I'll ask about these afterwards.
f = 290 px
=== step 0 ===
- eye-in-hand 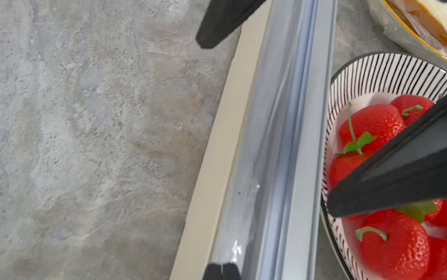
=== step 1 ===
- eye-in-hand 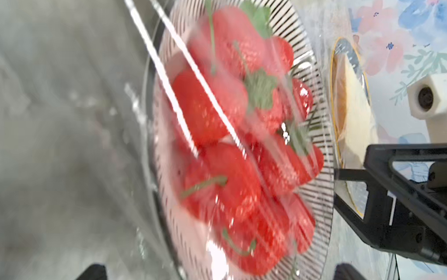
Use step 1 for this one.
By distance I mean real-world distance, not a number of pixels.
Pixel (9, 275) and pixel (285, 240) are 131 mm apart.
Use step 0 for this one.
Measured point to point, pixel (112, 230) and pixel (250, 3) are 137 mm apart.
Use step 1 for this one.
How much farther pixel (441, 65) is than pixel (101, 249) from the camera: 408 mm.
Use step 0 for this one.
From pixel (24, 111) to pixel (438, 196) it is 207 mm.
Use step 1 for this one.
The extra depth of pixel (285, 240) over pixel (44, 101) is 65 mm.
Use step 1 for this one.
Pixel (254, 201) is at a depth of 149 mm.
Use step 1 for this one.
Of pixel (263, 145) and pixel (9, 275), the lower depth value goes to pixel (9, 275).
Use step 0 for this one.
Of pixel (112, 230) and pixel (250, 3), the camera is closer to pixel (250, 3).
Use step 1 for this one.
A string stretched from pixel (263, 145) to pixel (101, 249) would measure 91 mm.
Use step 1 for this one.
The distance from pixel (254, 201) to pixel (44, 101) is 101 mm.
